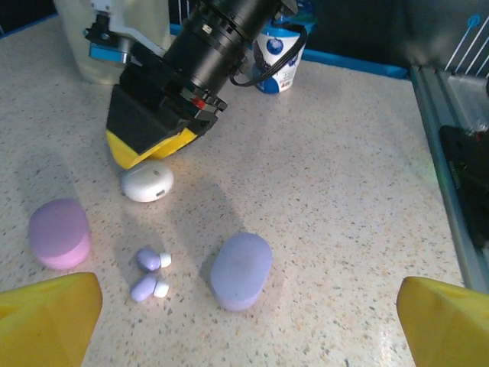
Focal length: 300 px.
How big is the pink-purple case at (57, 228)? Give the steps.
Actual size ≈ 5.9 cm
Edge pixels: (53, 200), (65, 269)
Size in the image = √((65 - 53)² + (269 - 200)²) = 70 px
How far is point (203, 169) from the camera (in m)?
0.33
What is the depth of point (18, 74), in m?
0.43
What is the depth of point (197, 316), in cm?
21.8
